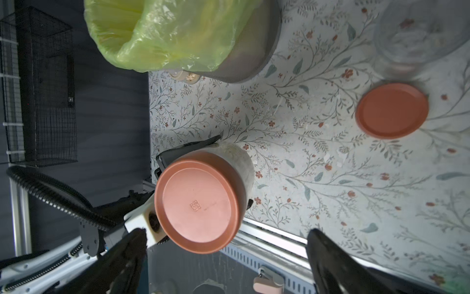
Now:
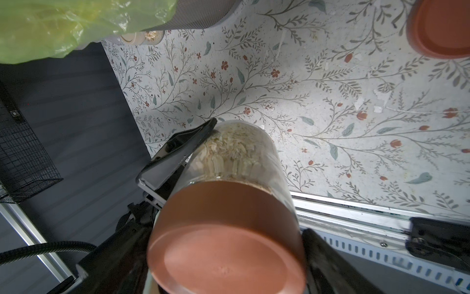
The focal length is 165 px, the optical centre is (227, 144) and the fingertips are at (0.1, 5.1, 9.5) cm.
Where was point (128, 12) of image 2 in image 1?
[194, 61]
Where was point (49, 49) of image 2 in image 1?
[146, 66]
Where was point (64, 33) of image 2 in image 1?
[158, 61]
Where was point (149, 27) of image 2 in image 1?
[201, 70]
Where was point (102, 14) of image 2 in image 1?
[182, 58]
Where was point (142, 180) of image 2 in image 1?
[161, 157]
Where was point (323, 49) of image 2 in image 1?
[305, 115]
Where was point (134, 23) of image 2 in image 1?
[195, 66]
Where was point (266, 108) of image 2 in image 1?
[261, 148]
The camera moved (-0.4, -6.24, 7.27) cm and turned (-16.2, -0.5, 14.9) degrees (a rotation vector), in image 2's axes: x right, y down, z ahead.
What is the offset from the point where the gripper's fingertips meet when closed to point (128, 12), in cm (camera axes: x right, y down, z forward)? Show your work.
Same point in image 1: (194, 61)
Lens distortion: small, but non-square pixels can throw off triangulation
Depth by eye ~ 12.6 cm
Right of the camera ~ -7.6 cm
Down from the camera ~ -9.4 cm
From the fingertips = (right, down, depth) - fingertips = (-7.6, -9.4, 12.6) - (0.1, 5.1, 9.5) = (-7.7, -14.5, 3.1) cm
Between the fingers? no
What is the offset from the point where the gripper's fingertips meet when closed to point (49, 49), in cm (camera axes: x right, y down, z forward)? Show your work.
Same point in image 1: (146, 66)
Lens distortion: small, but non-square pixels can throw off triangulation
Depth by eye ~ 12.9 cm
Right of the camera ~ -14.0 cm
Down from the camera ~ -6.9 cm
From the fingertips = (right, down, depth) - fingertips = (-14.0, -6.9, 12.9) - (0.1, 5.1, 9.5) = (-14.1, -12.0, 3.4) cm
Between the fingers? no
